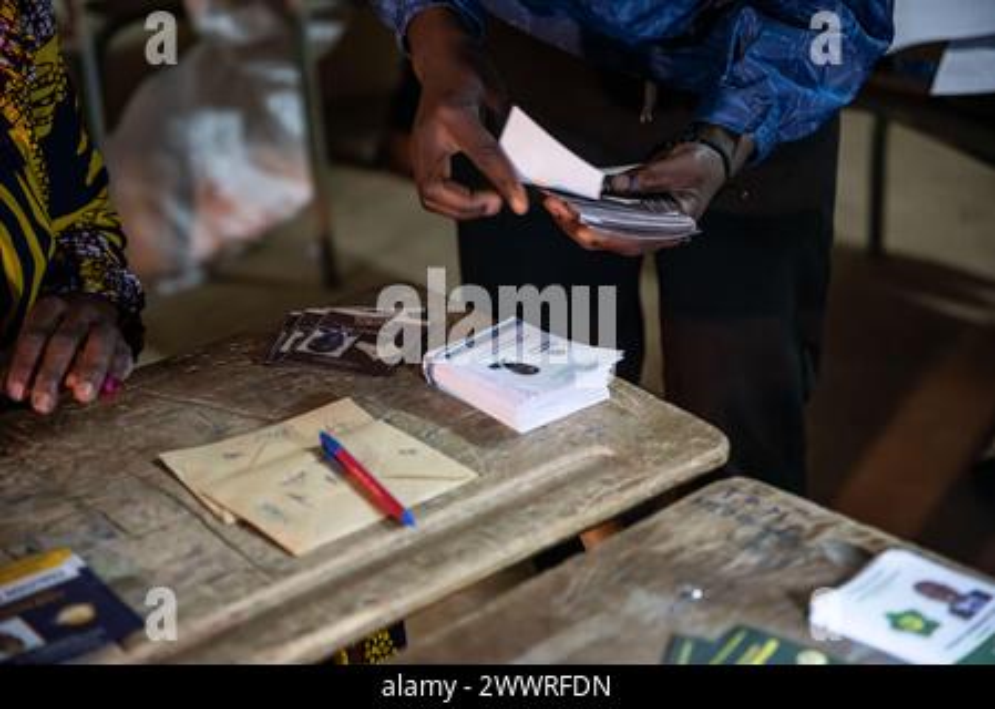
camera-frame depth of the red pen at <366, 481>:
1.8 metres
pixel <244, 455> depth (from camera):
1.8 metres
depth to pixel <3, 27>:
2.1 metres
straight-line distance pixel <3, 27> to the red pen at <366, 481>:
0.6 metres
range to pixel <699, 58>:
2.3 metres
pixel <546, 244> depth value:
2.4 metres
